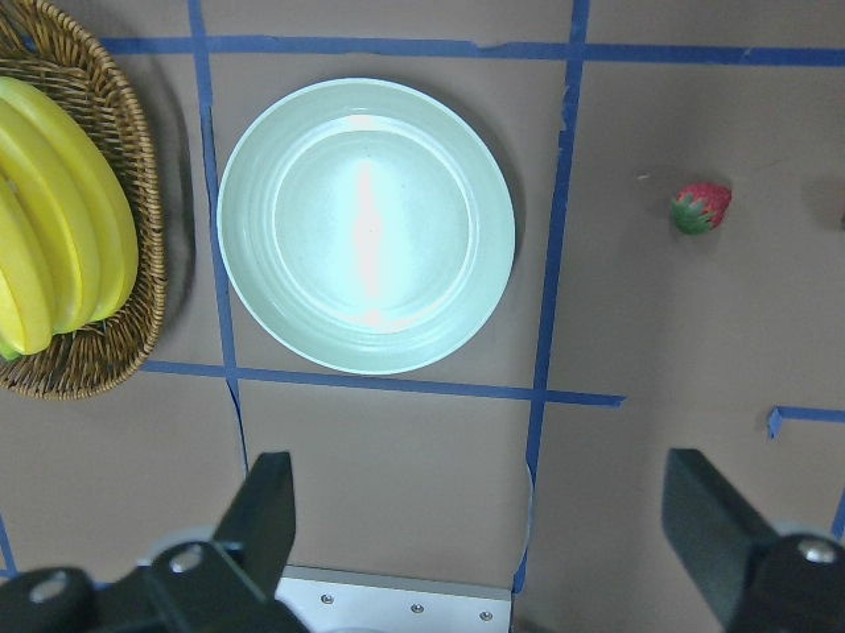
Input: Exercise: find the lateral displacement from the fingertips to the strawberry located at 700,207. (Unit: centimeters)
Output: Right: 14.5 cm.
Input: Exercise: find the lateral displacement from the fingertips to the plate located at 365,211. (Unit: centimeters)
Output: Left: 6.3 cm.
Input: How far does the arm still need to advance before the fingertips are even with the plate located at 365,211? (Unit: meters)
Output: 0.273 m.
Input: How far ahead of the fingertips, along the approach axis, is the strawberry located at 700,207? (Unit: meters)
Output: 0.232 m.
